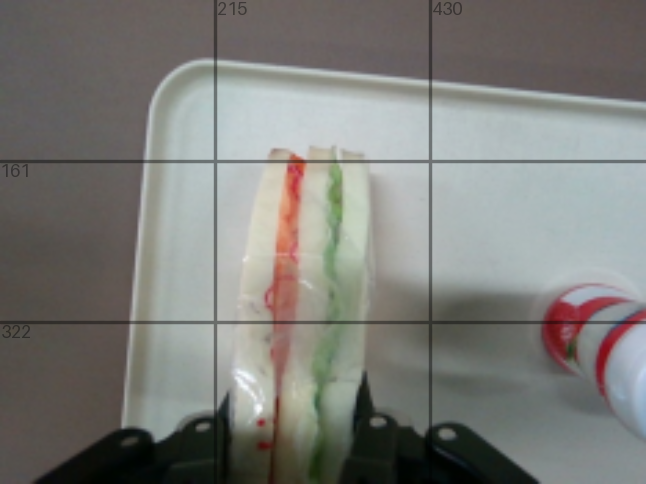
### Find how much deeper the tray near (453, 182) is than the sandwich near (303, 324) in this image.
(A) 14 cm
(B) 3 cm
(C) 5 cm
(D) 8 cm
D

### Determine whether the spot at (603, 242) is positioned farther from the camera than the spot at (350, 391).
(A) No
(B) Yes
B

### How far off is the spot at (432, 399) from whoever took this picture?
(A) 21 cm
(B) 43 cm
A

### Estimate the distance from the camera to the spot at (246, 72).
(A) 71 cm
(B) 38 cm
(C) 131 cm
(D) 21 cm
D

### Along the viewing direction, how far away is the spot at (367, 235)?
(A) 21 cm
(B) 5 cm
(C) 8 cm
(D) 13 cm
D

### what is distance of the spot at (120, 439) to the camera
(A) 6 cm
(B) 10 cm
B

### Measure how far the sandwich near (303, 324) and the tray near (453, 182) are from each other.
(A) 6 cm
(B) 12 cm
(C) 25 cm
B

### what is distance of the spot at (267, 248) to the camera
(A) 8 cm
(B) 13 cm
B

